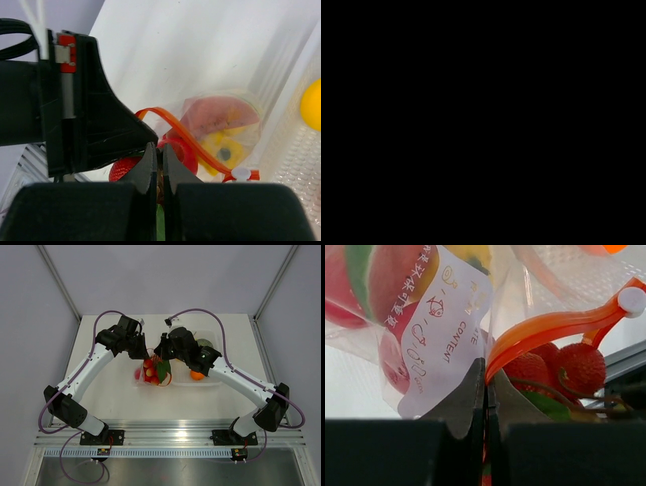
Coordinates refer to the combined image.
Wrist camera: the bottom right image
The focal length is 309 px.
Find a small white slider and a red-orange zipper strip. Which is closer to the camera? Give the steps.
Small white slider: at (632, 300), depth ~ 16.9 cm
Red-orange zipper strip: at (554, 326), depth ~ 14.5 cm
Compare the depths: 14.5 < 16.9
Closer: red-orange zipper strip
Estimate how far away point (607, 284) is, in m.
0.39
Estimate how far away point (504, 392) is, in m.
0.10
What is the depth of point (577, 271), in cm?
40.1
